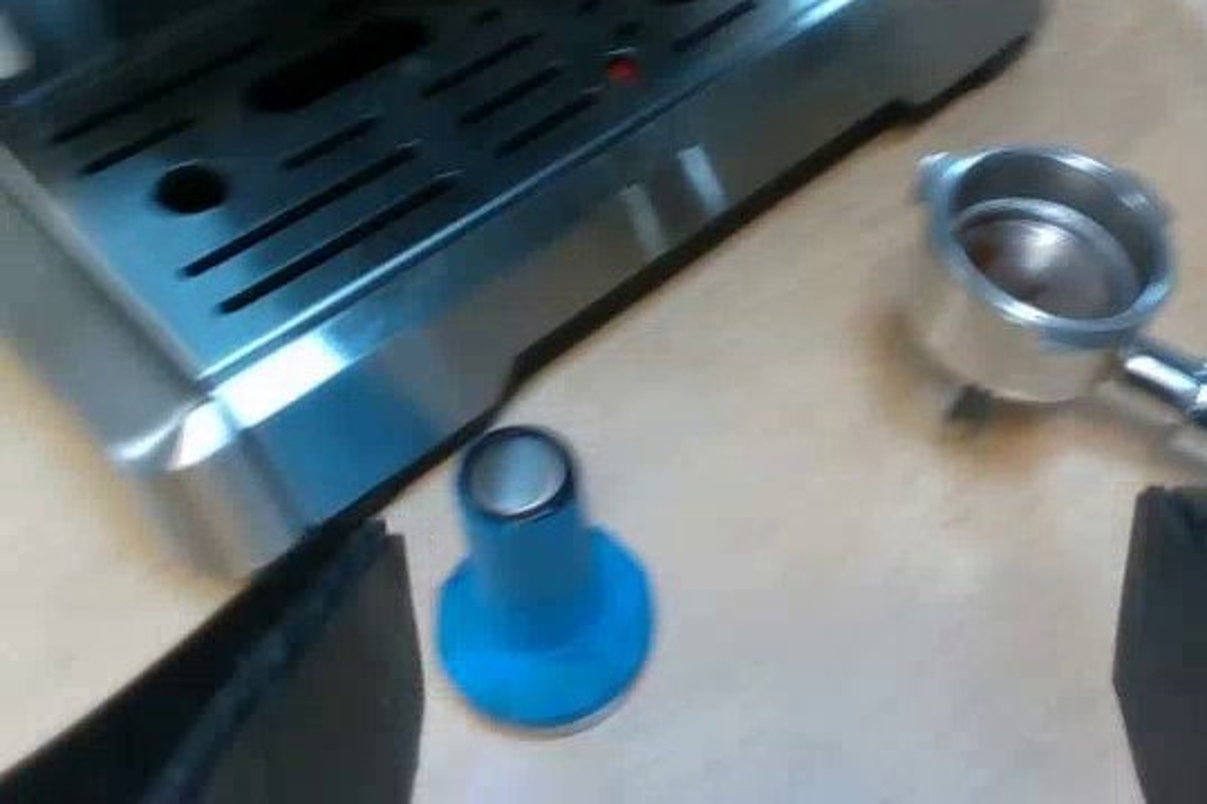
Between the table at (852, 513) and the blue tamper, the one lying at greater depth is the table.
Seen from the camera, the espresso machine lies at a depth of 36.0 cm.
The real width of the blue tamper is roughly 4.7 cm.
